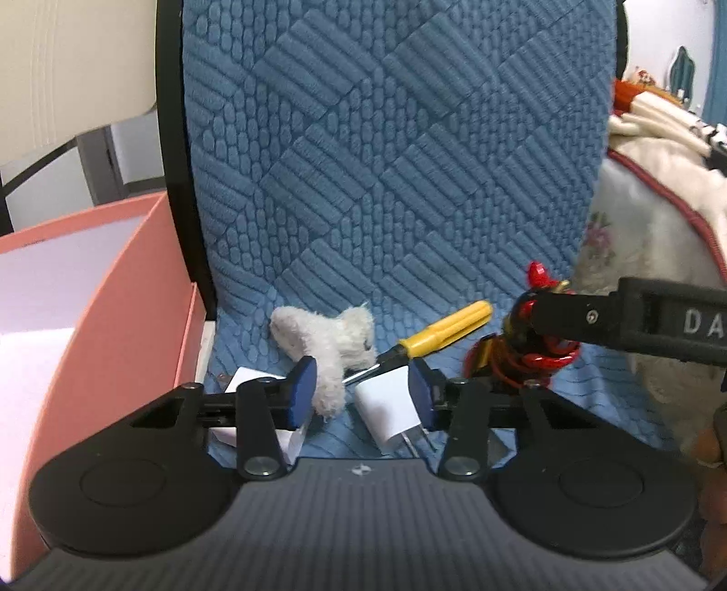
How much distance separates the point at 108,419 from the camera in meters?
0.11

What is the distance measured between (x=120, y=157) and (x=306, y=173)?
5.967ft

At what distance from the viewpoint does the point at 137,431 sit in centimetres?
6.3

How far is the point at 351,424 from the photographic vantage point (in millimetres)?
206

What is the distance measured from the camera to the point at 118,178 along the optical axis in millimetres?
1381

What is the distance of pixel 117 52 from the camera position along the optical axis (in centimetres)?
16.5

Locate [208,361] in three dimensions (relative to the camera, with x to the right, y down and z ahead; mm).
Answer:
(-122, 59, 244)

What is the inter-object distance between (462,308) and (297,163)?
6.92 inches

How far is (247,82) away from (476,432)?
0.23 metres

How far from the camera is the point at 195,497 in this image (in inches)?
1.84

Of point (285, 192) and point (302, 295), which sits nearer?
point (285, 192)

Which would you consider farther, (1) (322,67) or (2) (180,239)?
(2) (180,239)

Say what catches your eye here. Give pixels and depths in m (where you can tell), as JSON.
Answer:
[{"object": "white cube adapter", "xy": [248, 378]}, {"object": "yellow-handled screwdriver", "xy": [441, 330], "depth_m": 0.257}, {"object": "blue quilted seat", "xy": [400, 191], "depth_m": 0.247}, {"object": "grey plush toy", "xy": [327, 339], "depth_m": 0.210}, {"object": "open pink box", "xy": [136, 291], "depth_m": 0.158}, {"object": "white plug charger", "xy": [391, 400], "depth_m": 0.196}]

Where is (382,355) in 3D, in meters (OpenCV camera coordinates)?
(0.014, 0.050, 0.240)

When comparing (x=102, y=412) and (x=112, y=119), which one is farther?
(x=112, y=119)

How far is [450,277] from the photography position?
28.2cm

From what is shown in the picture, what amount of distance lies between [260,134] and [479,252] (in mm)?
197

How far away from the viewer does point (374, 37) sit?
0.19m
